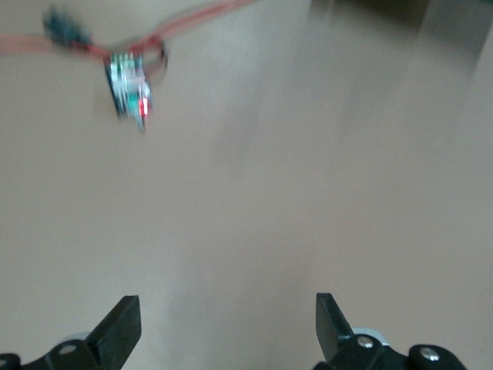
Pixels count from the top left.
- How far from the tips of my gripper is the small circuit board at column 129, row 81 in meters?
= 0.229
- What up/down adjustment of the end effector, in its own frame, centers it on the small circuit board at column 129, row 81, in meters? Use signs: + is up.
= 0.154
